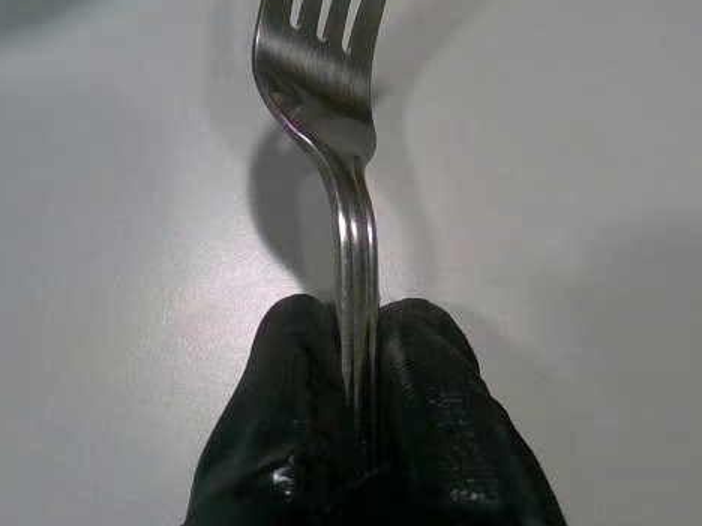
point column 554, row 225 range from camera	12.0 cm.
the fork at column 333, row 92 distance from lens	10.7 cm.
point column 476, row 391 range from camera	7.1 cm.
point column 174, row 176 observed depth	12.5 cm.
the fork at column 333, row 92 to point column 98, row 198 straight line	5.4 cm.
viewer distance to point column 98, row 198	12.2 cm.
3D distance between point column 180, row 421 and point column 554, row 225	7.9 cm.
